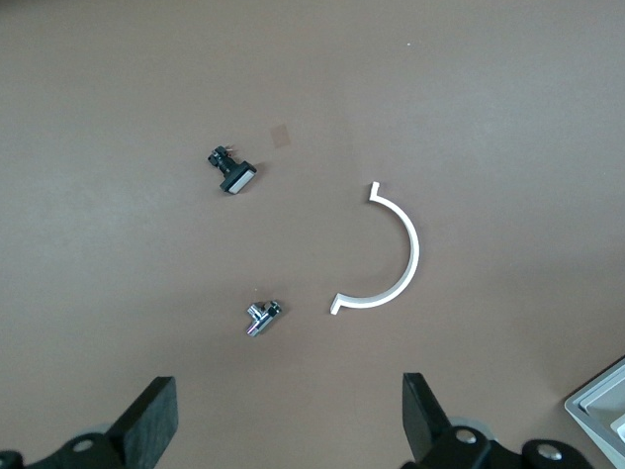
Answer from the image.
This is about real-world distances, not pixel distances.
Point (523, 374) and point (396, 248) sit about 26 cm from each other.
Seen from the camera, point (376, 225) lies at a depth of 55 cm.
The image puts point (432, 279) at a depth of 55 cm.
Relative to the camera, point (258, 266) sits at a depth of 56 cm.
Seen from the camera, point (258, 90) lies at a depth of 54 cm.
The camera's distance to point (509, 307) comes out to 54 cm.
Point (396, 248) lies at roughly 55 cm from the camera.
